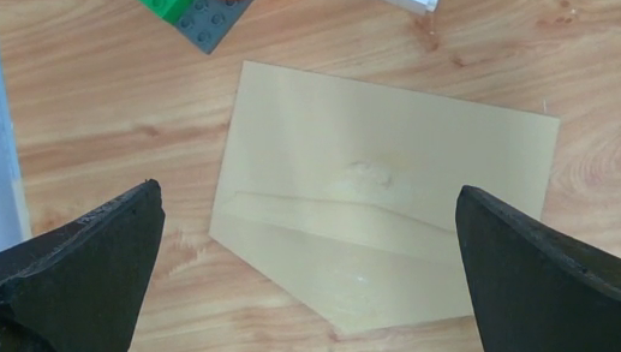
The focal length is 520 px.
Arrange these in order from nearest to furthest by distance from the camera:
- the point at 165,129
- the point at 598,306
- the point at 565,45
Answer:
the point at 598,306
the point at 565,45
the point at 165,129

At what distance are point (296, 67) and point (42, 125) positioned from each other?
203 millimetres

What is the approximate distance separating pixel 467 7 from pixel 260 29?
145 mm

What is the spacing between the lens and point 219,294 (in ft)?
1.258

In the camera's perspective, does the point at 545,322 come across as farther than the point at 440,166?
No

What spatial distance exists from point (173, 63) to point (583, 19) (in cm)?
28.4

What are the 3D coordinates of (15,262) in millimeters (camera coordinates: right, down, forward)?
(-50, 15, 89)

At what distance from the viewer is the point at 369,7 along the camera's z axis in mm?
352

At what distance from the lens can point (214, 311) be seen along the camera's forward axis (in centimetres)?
38.5

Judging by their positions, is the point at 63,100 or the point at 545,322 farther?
the point at 63,100

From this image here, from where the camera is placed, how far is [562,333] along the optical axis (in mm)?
90

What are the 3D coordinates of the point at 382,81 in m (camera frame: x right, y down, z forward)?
(0.050, -0.066, 0.354)

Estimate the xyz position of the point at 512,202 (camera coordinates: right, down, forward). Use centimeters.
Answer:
(13.4, 1.7, 34.6)

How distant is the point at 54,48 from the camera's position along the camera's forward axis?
392 millimetres

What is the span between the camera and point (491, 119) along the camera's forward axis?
1.128 ft

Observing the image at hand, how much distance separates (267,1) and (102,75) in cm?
13.7

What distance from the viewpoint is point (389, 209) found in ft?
1.176

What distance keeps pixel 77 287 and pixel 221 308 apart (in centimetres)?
29.7

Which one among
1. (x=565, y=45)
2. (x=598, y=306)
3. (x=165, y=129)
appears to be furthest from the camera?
(x=165, y=129)

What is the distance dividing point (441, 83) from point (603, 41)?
10.7 cm

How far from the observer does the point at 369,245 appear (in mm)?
362

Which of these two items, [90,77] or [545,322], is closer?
[545,322]

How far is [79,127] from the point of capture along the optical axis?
393 mm
